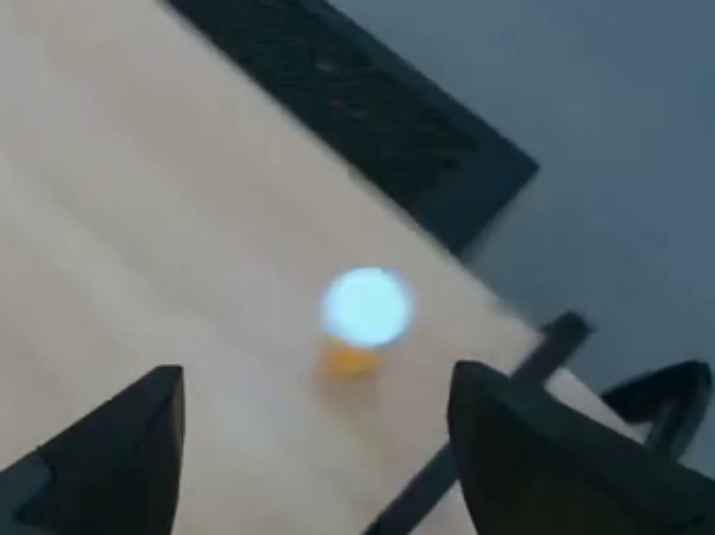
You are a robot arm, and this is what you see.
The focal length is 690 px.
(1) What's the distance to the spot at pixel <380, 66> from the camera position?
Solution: 90.8 cm
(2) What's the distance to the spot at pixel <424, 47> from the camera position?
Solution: 153.6 cm
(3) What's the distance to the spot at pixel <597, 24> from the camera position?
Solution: 159.9 cm
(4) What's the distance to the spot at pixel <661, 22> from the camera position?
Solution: 161.9 cm
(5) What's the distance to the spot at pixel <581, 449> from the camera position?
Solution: 7.8 cm
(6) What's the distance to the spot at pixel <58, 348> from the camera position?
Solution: 25.8 cm
